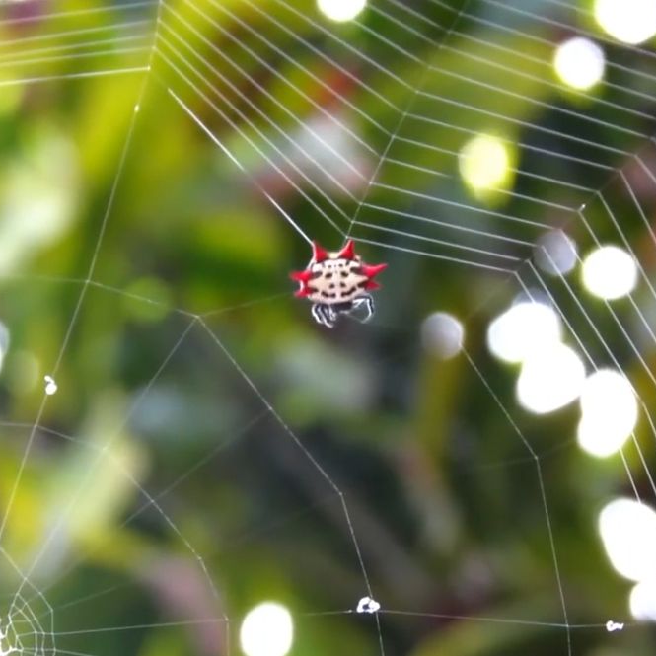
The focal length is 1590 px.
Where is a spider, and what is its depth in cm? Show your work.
Pixel: (337, 283)
Edges: (297, 289), (388, 265)
Apparent span = √((388 − 297)² + (289 − 265)²) = 94 px
True span ≈ 1.1 cm
Depth = focal length × true span ÷ apparent span = 1590 × 1.1 ÷ 94 = 18.6 cm
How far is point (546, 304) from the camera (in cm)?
18.9
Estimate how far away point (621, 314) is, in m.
0.19
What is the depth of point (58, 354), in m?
0.19
